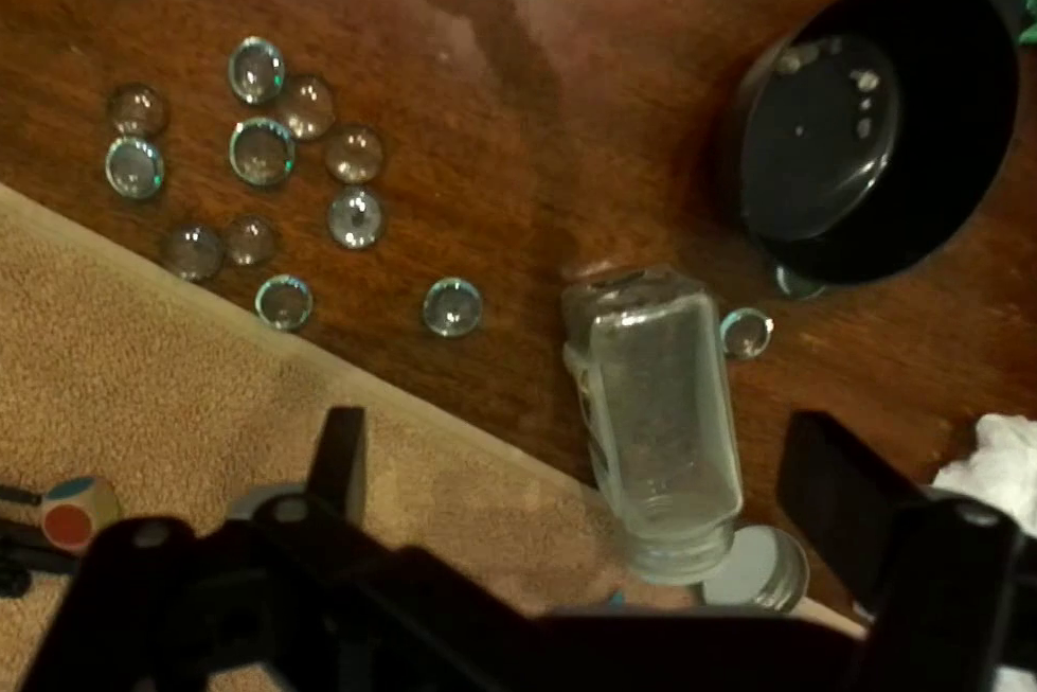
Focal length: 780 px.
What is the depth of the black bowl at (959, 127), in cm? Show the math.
Actual size ≈ 8.1 cm
Edges: (802, 26), (952, 236)
Apparent size = √((952 - 802)² + (236 - 26)²) = 258 px
Distance from the camera = focal length × actual size / apparent size = 780 × 8.1 / 258 = 24.5 cm
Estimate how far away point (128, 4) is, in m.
0.24
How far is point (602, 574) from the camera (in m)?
0.30
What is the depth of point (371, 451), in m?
0.28
